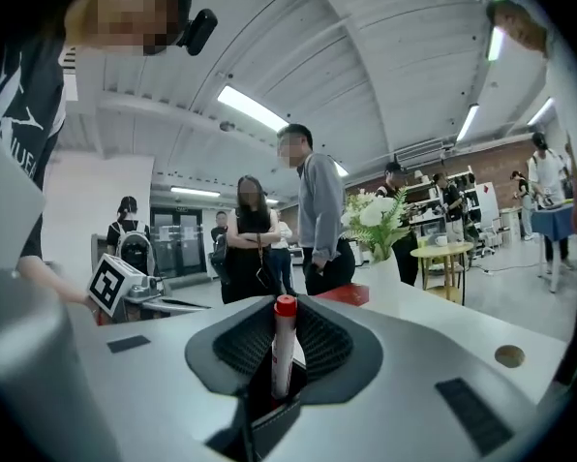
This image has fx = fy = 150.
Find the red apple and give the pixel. No red apple in view
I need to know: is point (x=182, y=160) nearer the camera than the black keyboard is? Can't see any black keyboard
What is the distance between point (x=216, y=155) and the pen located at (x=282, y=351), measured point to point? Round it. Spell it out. Ten feet
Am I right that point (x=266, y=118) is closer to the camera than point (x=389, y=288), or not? No
